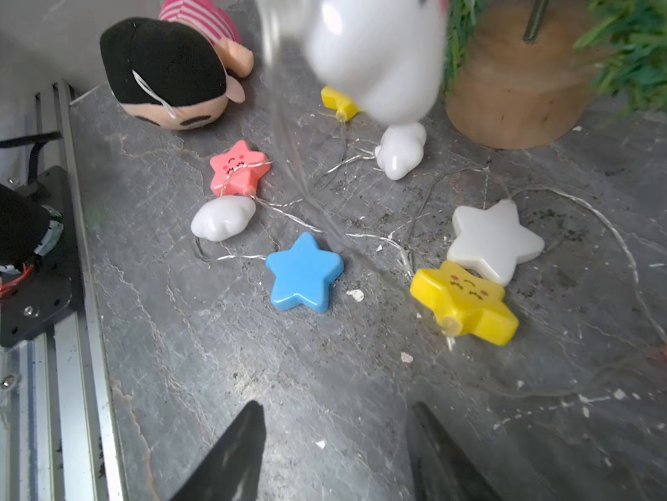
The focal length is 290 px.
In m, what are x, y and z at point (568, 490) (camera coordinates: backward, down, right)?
(-0.141, 0.112, 0.118)

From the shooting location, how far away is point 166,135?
1.113ft

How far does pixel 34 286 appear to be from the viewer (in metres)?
0.270

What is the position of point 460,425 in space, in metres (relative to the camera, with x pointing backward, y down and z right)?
(-0.162, 0.093, 0.073)

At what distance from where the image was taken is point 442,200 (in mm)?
225

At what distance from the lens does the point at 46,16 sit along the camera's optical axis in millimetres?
411

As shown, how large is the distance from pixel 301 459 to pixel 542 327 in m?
0.165

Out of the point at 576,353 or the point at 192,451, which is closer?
the point at 576,353

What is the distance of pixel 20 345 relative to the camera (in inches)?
10.01

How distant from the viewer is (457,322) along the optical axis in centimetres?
15.7

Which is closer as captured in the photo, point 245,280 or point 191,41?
point 245,280

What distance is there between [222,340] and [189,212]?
5.06 inches

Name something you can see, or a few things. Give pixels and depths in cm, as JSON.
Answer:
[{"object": "worktop", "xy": [299, 371], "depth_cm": 19.5}]

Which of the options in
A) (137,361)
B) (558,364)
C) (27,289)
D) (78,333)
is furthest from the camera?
(27,289)

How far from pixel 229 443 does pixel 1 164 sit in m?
0.541

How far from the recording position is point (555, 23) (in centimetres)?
21.0

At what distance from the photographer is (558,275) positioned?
0.183 meters

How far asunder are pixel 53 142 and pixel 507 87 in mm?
522
